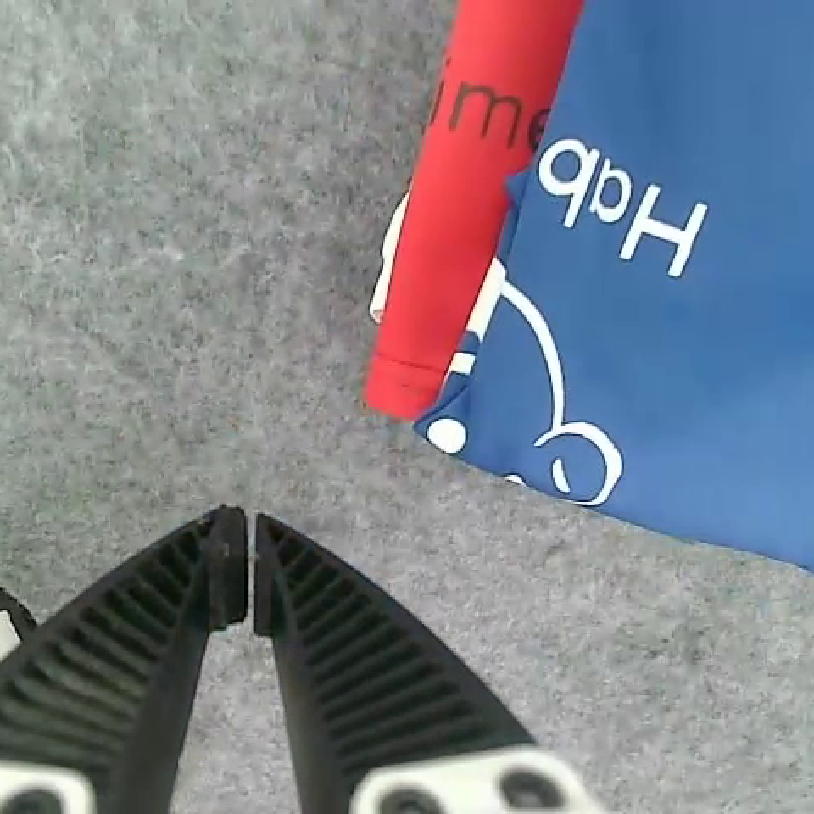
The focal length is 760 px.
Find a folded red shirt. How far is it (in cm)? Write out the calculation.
Position in the image: (465, 206)
Edge pixels: (410, 184), (504, 213)
Apparent size = √((504 - 410)² + (213 - 184)²) = 98 px
True size ≈ 2.6 cm
Distance from the camera = focal length · true size / apparent size = 760 · 2.6 / 98 = 20.2 cm
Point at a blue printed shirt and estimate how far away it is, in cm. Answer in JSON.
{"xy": [694, 306], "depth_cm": 20.0}
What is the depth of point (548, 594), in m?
0.286
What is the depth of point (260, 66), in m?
0.217
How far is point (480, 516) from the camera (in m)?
0.272
